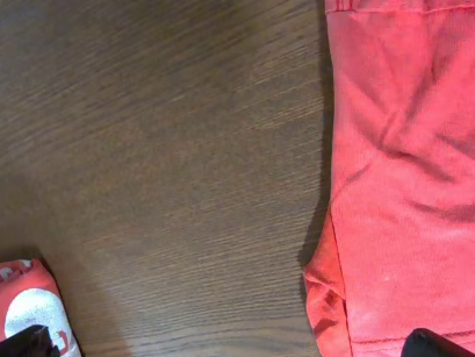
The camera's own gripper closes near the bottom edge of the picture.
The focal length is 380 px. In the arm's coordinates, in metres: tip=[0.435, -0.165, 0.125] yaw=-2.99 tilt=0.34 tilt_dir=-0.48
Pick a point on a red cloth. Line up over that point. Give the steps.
Red cloth: at (459, 251)
Where the gripper would land: (291, 218)
Gap right in the image ~ 0.087 m
Gap up in the image ~ -0.009 m
Image right, in the arm's axes = (cos(yaw), sin(yaw)) = (cos(-2.99), sin(-2.99)) = (-0.989, -0.151)
Image up, in the arm's axes = (-sin(yaw), cos(yaw)) = (0.151, -0.989)
Move = gap right * image right + gap up * image up = 0.087 * (-0.989, -0.151) + (-0.009) * (0.151, -0.989) = (-0.087, -0.004) m
Target = tip + move = (0.435, -0.165) + (-0.087, -0.004) = (0.348, -0.169) m
Length of the move = sqrt((-0.087)**2 + (-0.004)**2) = 0.087 m
Lined up to begin with (within 0.02 m)? 0.087 >= 0.02, so no
